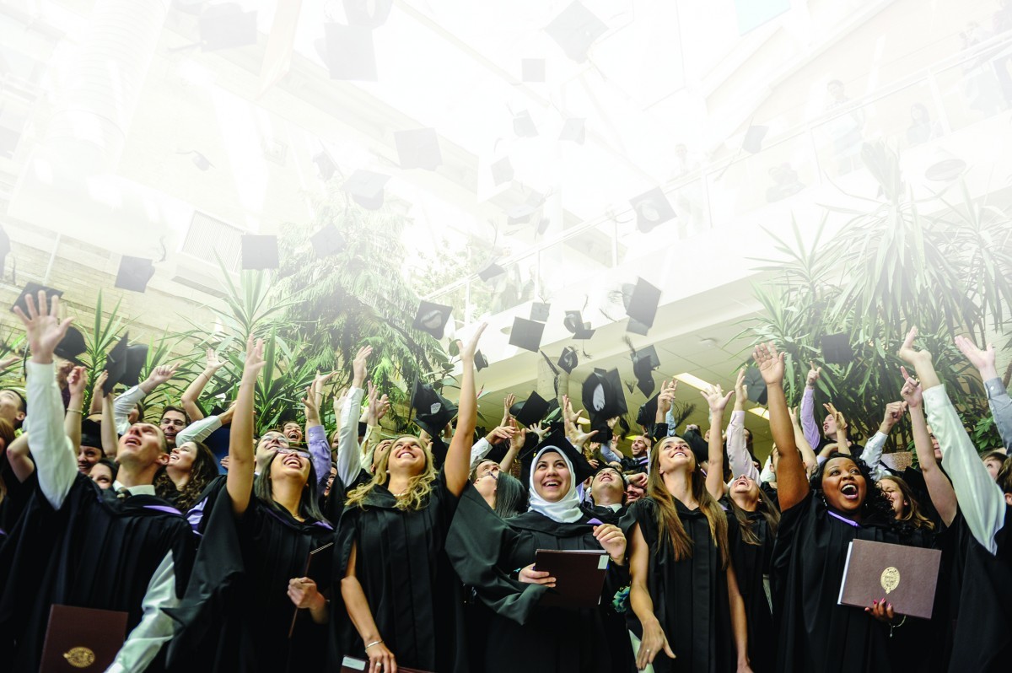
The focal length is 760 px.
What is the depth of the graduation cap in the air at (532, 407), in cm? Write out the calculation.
Edges: (516, 420), (545, 399)
Actual size ≈ 19.6 cm
Size in the image = √((545 − 516)² + (420 − 399)²) = 36 px
Distance = focal length × actual size / size in the image = 760 × 19.6 / 36 = 413.8 cm
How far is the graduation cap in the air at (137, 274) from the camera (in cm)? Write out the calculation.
Edges: (118, 268), (152, 275)
Actual size ≈ 21.8 cm
Size in the image = √((152 − 118)² + (275 − 268)²) = 35 px
Distance = focal length × actual size / size in the image = 760 × 21.8 / 35 = 473.4 cm
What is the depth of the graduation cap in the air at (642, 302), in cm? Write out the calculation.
Edges: (651, 283), (637, 322)
Actual size ≈ 30.3 cm
Size in the image = √((651 − 637)² + (322 − 283)²) = 41 px
Distance = focal length × actual size / size in the image = 760 × 30.3 / 41 = 561.7 cm
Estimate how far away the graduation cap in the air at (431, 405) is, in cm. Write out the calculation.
Edges: (415, 383), (455, 416)
Actual size ≈ 26.6 cm
Size in the image = √((455 − 415)² + (416 − 383)²) = 52 px
Distance = focal length × actual size / size in the image = 760 × 26.6 / 52 = 388.8 cm
